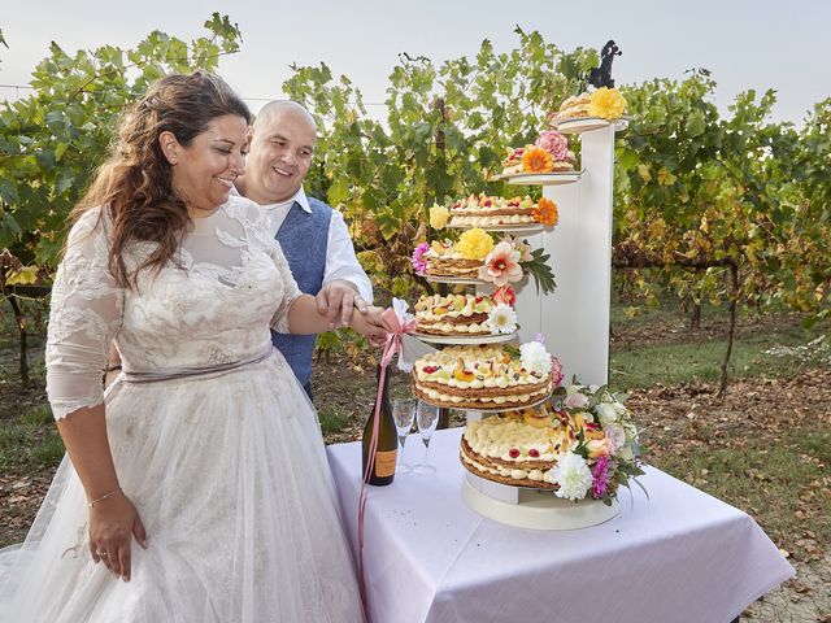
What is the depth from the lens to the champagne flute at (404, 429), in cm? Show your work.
Opposite edges: (404, 398), (404, 472)
Physical size parallel to the image plane ≈ 25.9 cm
Apparent size = 472 - 398 = 74 px
Focal length ≈ 650 px
Depth = focal length × physical size / apparent size = 650 × 25.9 / 74 = 227.5 cm
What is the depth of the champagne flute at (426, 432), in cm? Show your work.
Opposite edges: (428, 403), (425, 475)
Physical size parallel to the image plane ≈ 25.8 cm
Apparent size = √((428 - 425)² + (475 - 403)²) = 72 px
Depth = focal length × physical size / apparent size = 650 × 25.8 / 72 = 232.9 cm
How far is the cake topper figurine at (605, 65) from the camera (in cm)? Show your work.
Opposite edges: (610, 40), (599, 88)
Physical size parallel to the image plane ≈ 19.8 cm
Apparent size = √((610 - 599)² + (88 - 40)²) = 49 px
Depth = focal length × physical size / apparent size = 650 × 19.8 / 49 = 262.7 cm
